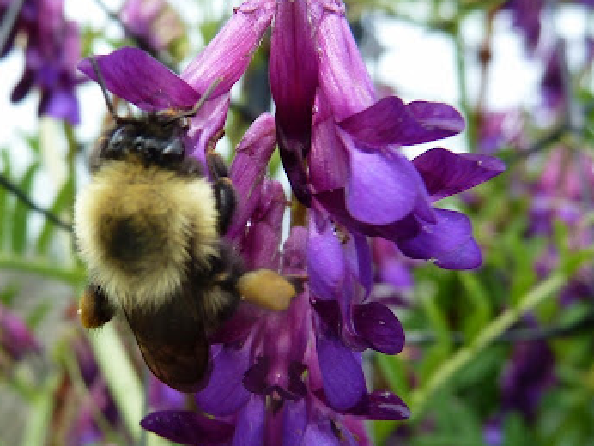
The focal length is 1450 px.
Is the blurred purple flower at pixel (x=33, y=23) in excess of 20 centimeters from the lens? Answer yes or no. no
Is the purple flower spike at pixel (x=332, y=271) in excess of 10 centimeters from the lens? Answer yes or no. no
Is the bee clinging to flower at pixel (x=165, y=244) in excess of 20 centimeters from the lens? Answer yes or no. no
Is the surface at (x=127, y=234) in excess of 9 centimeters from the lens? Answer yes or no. no
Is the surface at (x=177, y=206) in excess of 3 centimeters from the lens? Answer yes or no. yes
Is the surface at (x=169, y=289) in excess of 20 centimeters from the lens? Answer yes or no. no
